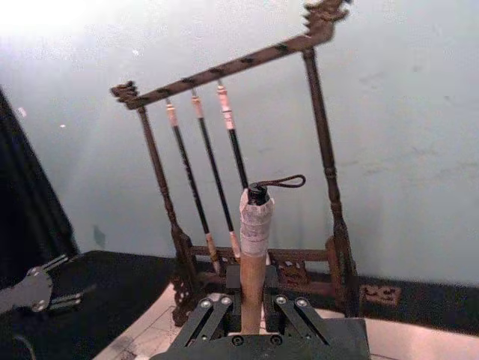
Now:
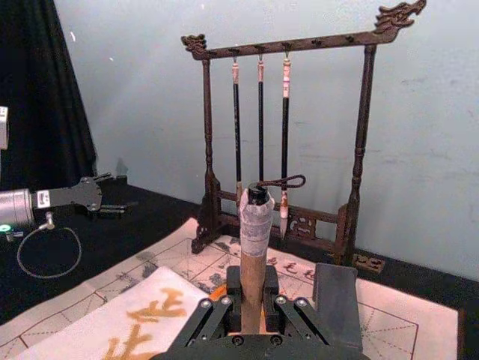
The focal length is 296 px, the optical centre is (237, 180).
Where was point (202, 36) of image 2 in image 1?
[130, 83]
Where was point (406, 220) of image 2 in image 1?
[410, 234]
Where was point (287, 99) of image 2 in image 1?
[232, 130]
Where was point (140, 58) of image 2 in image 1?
[89, 119]
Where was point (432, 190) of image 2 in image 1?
[429, 193]
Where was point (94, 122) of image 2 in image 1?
[62, 193]
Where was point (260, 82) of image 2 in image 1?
[200, 119]
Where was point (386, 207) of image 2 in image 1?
[383, 223]
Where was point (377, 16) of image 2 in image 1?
[305, 16]
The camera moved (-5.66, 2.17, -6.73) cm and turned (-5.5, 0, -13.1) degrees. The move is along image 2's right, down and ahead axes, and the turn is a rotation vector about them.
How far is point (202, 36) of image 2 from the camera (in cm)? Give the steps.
Same point in image 1: (130, 83)
Lens distortion: small
Without the rotation = (130, 83) rotated by (5.5, 0, 13.1) degrees = (155, 28)
Parallax in x = 155 - 202 = -47 px
Pixels from centre = 155 - 237 = -82 px
Depth = (focal length · move right - pixels from centre · move ahead) / parallax = (296 · (-5.66) - (-82) · (-6.73)) / (-47) = (-1675.36 - 551.86) / (-47) = -2227.22 / (-47) = 47.4 cm
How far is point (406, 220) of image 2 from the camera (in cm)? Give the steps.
Same point in image 1: (410, 234)
Lens distortion: small
Without the rotation = (410, 234) rotated by (5.5, 0, 13.1) degrees = (394, 242)
Parallax in y = 242 - 220 = 22 px
Pixels from centre = 242 - 180 = 62 px
Depth = (focal length · move down - pixels from centre · move ahead) / parallax = (296 · 2.17 - 62 · (-6.73)) / 22 = (642.32 - (-417.26)) / 22 = 1059.58 / 22 = 48.2 cm
